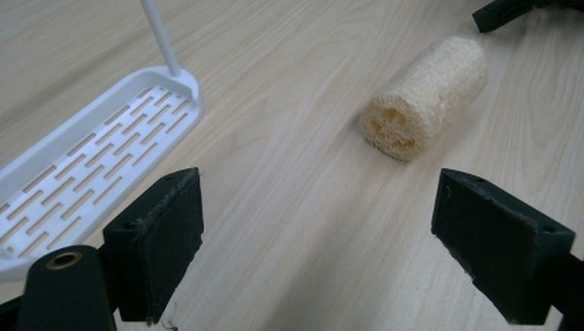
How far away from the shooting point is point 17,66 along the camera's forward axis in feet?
0.828

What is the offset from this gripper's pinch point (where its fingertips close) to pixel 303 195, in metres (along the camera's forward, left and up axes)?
(0.074, 0.002, -0.011)

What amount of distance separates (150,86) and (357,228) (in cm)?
19.1

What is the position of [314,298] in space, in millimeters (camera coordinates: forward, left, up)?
(155, -12, -69)

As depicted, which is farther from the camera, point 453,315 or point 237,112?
point 237,112

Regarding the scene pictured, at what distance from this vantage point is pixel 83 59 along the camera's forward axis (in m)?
0.258

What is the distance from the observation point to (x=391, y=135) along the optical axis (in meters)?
0.189

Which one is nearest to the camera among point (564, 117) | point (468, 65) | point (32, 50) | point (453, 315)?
point (453, 315)

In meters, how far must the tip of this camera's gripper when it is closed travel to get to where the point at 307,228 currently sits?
0.069

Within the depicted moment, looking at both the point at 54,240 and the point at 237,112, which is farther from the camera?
the point at 237,112

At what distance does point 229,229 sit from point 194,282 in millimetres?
33

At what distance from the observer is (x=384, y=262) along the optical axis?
6.51 inches

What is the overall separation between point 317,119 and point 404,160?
68 mm

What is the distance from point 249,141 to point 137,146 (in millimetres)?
78

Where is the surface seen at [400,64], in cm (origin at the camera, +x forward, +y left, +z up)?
(25.9, -9.4, 8.8)

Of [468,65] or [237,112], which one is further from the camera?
[237,112]

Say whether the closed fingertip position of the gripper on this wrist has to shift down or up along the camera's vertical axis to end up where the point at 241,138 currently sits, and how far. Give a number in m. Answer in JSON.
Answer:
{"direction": "up", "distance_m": 0.027}

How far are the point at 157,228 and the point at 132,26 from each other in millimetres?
288

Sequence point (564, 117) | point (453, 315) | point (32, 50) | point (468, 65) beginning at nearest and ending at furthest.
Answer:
point (453, 315) → point (468, 65) → point (564, 117) → point (32, 50)

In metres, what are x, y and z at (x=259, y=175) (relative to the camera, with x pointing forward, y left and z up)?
(0.195, 0.021, -0.007)

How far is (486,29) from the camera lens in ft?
0.911

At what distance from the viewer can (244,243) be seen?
0.170 meters

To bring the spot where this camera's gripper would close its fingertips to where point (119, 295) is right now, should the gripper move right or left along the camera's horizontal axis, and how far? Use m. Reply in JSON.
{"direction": "left", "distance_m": 0.048}

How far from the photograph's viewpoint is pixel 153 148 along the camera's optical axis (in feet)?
0.669

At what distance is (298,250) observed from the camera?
169 mm

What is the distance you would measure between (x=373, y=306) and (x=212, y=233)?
9.6cm

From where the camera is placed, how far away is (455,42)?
0.637ft
